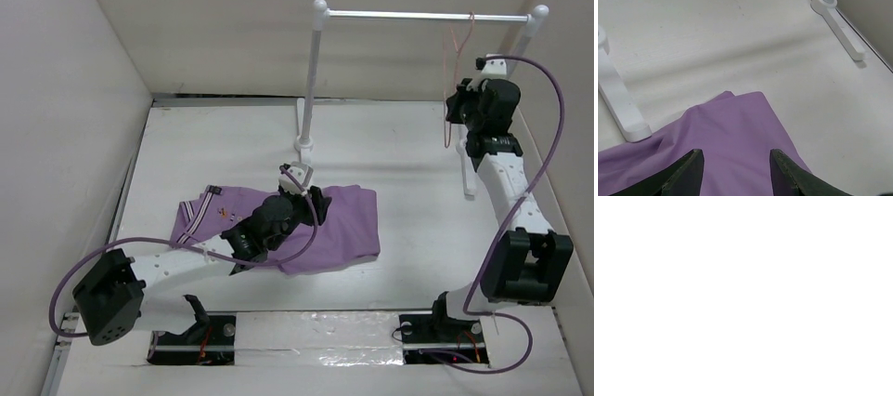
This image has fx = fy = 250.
Question: 63 mm forward along the gripper axis — would that still leave it short of the trousers located at x=730, y=129? (yes/no)
Answer: yes

Question: Does the stand located at x=612, y=95 lie closer than 160 mm to the tips of the claw? (yes/no)
Answer: no

Question: Do I correct left or right to get aligned with the trousers located at x=730, y=129?
Answer: left

